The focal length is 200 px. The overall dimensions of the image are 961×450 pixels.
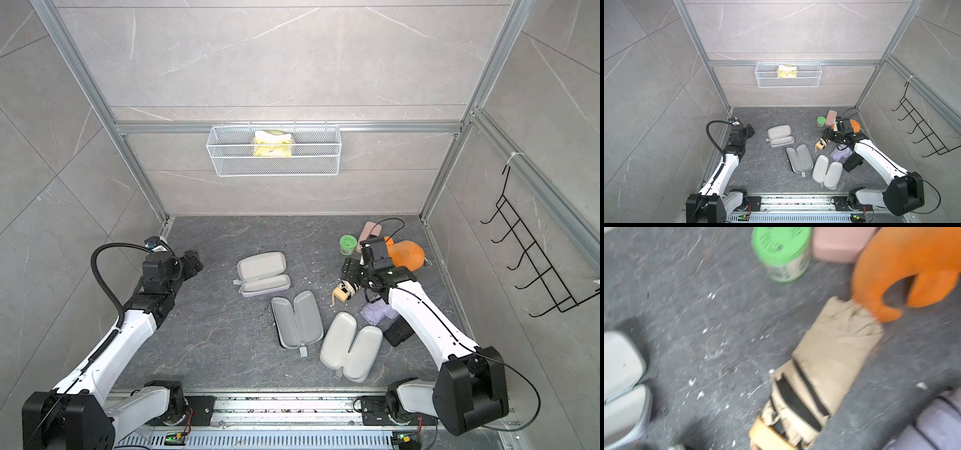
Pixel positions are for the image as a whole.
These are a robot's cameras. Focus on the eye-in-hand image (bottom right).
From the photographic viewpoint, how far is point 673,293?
321 millimetres

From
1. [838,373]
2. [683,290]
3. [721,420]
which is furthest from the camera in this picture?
[683,290]

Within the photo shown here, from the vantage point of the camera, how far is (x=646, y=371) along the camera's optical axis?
300 millimetres

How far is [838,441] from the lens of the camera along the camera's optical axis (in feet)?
0.73

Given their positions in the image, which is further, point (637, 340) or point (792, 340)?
point (637, 340)

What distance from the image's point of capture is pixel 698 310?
0.30 metres

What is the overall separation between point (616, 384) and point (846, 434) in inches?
14.34

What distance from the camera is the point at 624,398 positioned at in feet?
0.97

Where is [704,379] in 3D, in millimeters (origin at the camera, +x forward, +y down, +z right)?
(273, 56, -114)

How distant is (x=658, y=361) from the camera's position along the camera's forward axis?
0.30 metres

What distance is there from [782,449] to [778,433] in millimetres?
16

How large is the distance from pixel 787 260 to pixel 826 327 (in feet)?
0.28

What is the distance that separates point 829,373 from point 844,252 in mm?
131

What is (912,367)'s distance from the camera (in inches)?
8.91

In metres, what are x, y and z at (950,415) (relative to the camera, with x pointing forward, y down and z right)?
(0.185, 0.064, 0.145)

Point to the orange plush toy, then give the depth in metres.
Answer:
[947, 244], 0.194 metres

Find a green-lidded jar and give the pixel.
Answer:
(782,241)

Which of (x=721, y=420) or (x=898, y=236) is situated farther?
(x=721, y=420)

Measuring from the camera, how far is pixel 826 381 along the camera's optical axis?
0.20 meters
